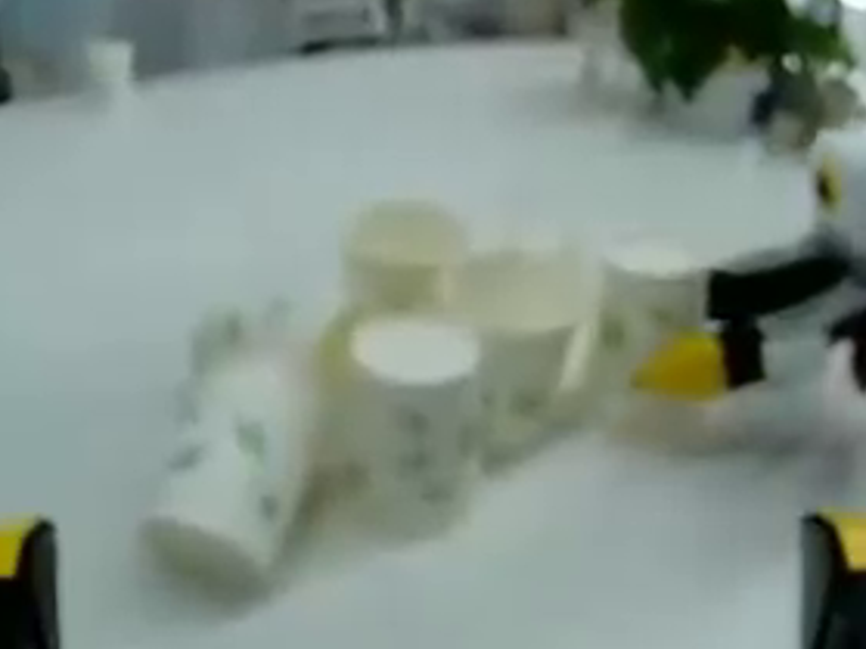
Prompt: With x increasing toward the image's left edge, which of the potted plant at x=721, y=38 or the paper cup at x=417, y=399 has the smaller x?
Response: The potted plant.

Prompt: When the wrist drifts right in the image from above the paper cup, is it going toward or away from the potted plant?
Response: Toward.

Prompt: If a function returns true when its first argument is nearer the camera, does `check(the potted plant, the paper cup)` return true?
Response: No.

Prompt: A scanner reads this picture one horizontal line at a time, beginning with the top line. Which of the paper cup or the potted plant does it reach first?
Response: The potted plant.

